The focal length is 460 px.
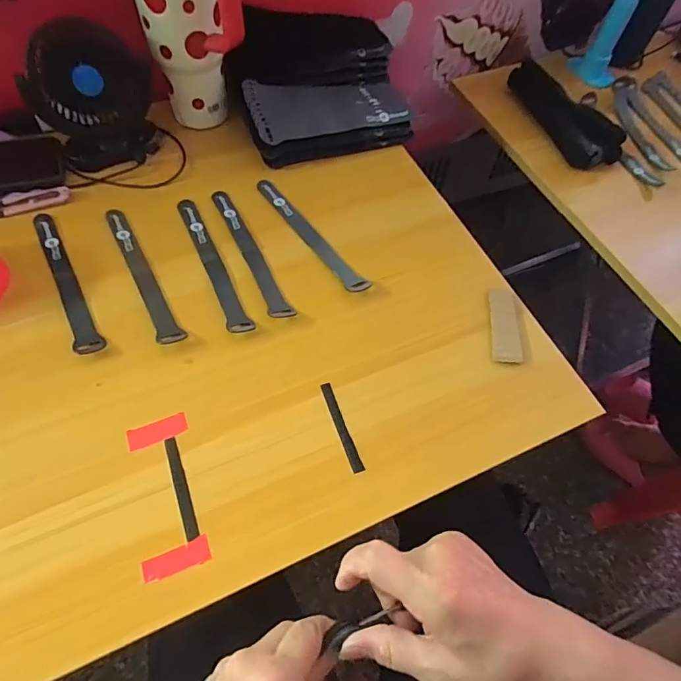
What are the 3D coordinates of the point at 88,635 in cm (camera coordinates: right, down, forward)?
(-17.5, 20.5, 31.9)

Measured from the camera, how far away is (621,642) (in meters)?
0.289

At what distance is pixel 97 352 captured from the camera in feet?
1.385

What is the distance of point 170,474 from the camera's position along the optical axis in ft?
1.225

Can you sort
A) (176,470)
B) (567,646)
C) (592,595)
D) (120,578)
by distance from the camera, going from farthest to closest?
(592,595)
(176,470)
(120,578)
(567,646)

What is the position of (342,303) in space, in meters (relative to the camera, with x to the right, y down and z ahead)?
(0.002, -0.037, 0.461)

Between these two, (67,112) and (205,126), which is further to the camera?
(205,126)

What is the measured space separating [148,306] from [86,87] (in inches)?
9.60

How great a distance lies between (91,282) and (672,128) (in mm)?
825

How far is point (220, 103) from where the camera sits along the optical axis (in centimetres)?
57.3

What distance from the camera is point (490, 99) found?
0.700 m

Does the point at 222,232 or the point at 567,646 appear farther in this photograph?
the point at 222,232

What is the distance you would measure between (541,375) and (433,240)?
0.596 ft

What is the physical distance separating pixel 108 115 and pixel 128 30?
0.092 meters

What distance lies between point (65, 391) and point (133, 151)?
1.006 ft

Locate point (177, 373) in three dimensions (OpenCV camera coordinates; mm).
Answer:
(-148, 30, 418)

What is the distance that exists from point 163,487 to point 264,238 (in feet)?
0.894

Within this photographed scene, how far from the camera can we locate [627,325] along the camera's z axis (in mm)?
1059

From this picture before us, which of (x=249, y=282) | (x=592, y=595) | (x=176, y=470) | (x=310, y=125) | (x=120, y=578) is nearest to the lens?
(x=120, y=578)

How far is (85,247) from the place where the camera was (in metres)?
0.482

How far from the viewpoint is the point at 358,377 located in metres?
0.421

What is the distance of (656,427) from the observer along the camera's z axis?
0.819 m

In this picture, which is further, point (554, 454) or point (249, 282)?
point (554, 454)
